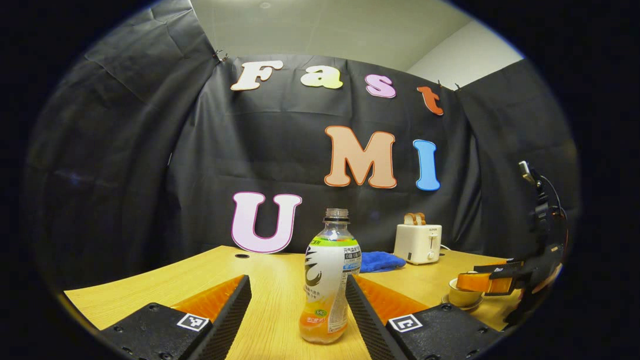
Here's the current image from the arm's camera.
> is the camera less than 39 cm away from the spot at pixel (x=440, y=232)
Nope.
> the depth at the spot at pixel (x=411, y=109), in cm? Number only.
100.9
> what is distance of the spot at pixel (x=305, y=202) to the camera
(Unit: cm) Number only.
83.2
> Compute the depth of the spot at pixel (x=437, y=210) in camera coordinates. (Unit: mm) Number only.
886
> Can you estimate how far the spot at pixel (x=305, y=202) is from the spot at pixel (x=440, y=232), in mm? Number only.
600
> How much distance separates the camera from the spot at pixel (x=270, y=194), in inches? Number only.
32.4
